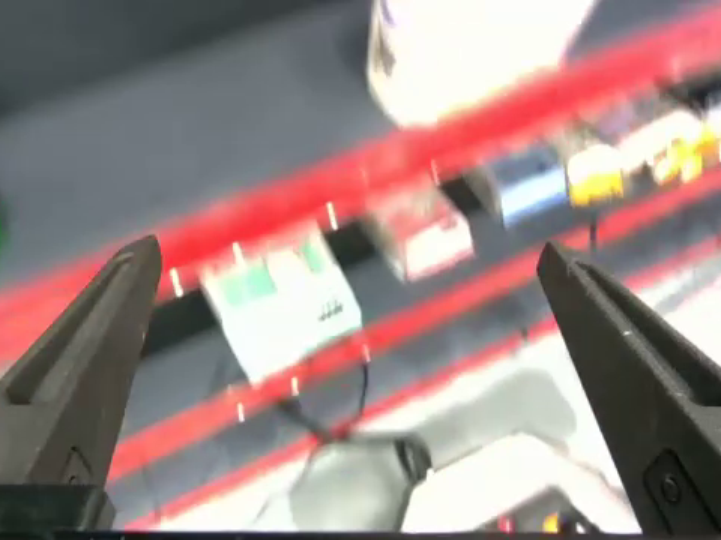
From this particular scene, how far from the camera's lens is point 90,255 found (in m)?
0.307

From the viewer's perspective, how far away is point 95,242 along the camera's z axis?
31.0cm

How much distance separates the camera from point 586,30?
39.4 centimetres

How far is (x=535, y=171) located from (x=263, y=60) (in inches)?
21.86

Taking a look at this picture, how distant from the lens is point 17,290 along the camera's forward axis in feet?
0.969

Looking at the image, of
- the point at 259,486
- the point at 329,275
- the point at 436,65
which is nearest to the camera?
the point at 436,65

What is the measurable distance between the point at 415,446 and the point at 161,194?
91.0 cm

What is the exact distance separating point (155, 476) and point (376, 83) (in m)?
0.940

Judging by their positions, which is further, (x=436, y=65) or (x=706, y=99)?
(x=706, y=99)

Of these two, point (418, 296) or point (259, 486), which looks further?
point (259, 486)

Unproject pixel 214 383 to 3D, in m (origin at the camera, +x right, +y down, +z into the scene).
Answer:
(-0.215, 0.166, 0.703)

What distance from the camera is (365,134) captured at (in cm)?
35.6

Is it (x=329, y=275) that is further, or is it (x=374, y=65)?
(x=329, y=275)

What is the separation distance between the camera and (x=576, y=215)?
0.836 m

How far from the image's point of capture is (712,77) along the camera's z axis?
2.779 feet

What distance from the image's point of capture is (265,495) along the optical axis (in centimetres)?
101.8

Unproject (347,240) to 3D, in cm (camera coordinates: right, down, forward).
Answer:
(-2.3, -4.7, 79.5)

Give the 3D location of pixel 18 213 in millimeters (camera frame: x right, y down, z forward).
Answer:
(-235, -39, 319)

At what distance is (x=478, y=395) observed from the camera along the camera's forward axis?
1184 millimetres

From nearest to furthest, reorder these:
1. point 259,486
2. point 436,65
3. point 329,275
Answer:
1. point 436,65
2. point 329,275
3. point 259,486

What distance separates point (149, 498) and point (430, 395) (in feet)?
2.107

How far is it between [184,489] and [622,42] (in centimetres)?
101.8

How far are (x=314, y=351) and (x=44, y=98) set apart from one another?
0.461 metres
